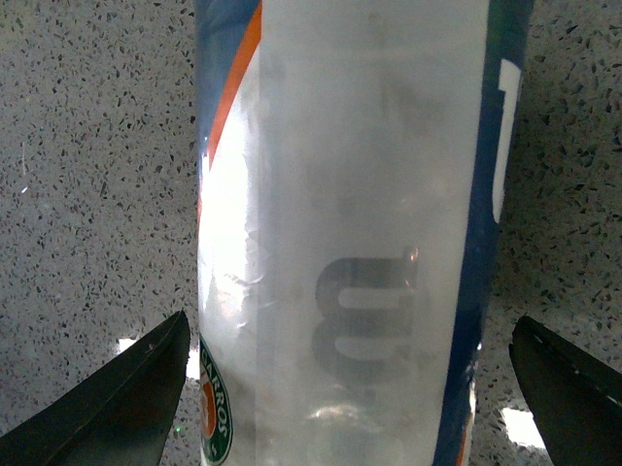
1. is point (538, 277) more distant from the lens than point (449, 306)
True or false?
true
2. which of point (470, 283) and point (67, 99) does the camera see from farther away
point (67, 99)
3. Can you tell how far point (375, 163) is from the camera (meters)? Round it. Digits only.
0.06
